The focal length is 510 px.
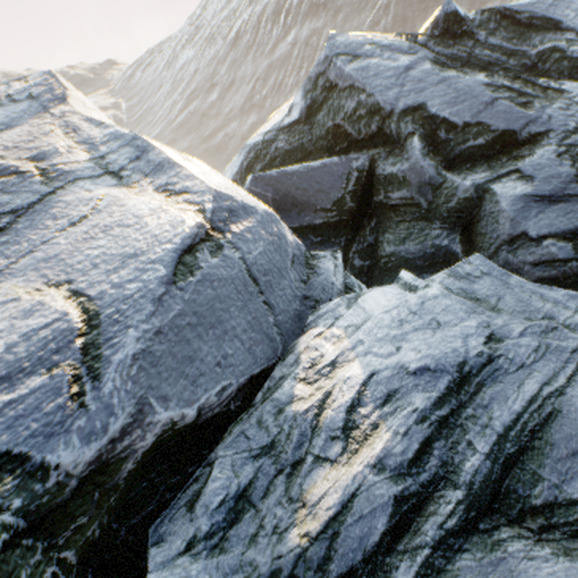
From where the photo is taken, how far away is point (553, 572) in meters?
3.63

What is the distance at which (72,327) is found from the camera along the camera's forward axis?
5.61 m

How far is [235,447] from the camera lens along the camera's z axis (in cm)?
566

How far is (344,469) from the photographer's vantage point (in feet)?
15.7

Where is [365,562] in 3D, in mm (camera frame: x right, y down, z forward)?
(669, 2415, 4102)

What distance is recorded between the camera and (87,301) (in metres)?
5.93

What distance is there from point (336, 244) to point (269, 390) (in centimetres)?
610

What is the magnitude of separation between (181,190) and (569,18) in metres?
9.65

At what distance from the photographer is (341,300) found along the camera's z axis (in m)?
7.33

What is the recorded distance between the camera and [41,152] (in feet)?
29.7

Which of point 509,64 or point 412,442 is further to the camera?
point 509,64

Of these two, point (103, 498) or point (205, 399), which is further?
point (205, 399)

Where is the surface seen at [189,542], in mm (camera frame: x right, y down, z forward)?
(-1034, 2658, 5081)

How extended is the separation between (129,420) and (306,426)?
183 centimetres

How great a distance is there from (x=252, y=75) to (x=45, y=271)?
3253 inches

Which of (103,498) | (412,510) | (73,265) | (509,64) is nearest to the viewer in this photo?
(412,510)

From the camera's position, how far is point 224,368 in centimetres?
585

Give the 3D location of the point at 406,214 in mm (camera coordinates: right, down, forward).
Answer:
(2543, -1515, 10950)

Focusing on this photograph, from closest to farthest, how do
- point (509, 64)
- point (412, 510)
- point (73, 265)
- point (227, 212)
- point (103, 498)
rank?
point (412, 510) < point (103, 498) < point (73, 265) < point (227, 212) < point (509, 64)

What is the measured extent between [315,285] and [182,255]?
231cm

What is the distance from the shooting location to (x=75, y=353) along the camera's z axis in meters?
5.23

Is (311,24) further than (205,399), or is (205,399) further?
(311,24)

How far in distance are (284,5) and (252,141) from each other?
79993 millimetres
